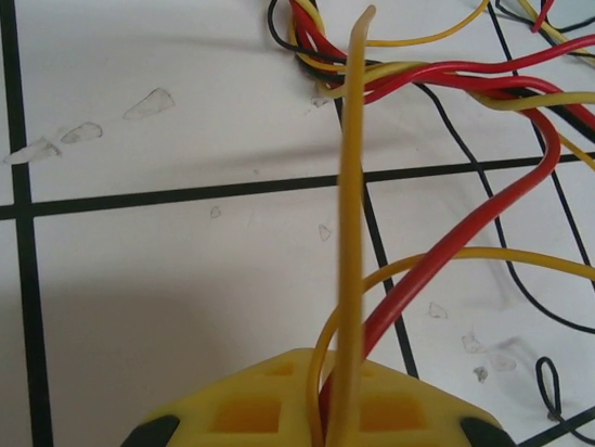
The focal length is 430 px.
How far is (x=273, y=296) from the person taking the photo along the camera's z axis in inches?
4.96

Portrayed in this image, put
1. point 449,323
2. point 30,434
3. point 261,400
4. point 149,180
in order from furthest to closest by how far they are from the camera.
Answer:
point 449,323, point 149,180, point 30,434, point 261,400

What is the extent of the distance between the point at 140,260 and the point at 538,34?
22.0 centimetres

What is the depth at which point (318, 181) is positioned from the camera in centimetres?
14.2

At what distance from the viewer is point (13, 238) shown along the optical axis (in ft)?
0.35

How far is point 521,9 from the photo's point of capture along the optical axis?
0.21m

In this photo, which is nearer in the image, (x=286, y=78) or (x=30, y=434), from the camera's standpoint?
(x=30, y=434)

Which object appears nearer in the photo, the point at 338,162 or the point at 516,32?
the point at 338,162

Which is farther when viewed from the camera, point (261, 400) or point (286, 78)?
point (286, 78)

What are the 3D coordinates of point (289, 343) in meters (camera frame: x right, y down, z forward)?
(-0.002, 0.034, 0.124)

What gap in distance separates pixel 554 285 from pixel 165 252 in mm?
148

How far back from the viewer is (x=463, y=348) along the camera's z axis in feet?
0.47

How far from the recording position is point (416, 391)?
0.07 m

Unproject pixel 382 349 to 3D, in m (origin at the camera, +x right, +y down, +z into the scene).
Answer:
(0.026, 0.039, 0.133)

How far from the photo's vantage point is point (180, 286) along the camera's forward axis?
118 millimetres

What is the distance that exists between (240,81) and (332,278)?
71mm

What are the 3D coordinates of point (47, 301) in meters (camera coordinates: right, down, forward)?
(-0.061, 0.019, 0.106)

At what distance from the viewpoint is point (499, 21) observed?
0.20 m

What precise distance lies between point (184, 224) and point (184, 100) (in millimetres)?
40

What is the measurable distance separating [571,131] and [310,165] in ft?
0.46

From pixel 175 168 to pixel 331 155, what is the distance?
0.171ft

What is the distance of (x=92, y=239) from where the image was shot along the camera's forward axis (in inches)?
4.46

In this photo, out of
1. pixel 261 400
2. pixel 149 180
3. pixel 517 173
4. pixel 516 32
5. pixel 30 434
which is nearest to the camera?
pixel 261 400
